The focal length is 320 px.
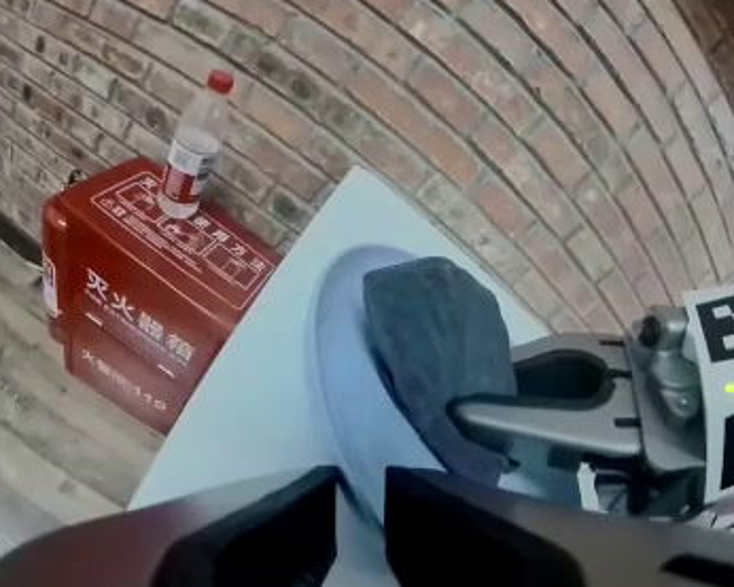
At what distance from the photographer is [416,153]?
46.5 centimetres

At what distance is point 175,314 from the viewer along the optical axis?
1.393 feet

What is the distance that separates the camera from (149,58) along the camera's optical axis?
404 mm

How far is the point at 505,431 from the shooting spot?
0.15 m

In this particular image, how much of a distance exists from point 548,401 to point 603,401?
0.03m

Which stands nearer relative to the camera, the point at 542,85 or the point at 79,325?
the point at 542,85

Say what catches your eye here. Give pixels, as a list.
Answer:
- plate (336,376)

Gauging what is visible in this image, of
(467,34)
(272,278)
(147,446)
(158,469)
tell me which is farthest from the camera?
(147,446)

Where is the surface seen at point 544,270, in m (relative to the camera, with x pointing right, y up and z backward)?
(0.321, 0.046, -0.540)

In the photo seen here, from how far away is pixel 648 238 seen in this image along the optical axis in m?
0.47

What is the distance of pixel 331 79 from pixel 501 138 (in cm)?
26.1

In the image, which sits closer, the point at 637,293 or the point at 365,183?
the point at 365,183

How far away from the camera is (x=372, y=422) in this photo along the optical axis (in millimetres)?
159

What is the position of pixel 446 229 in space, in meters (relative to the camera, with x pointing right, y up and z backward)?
(0.133, 0.108, -0.525)

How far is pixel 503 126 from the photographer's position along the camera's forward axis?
0.42 m

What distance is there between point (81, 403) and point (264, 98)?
862mm

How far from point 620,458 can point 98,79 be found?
2.730ft

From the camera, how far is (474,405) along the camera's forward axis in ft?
0.54
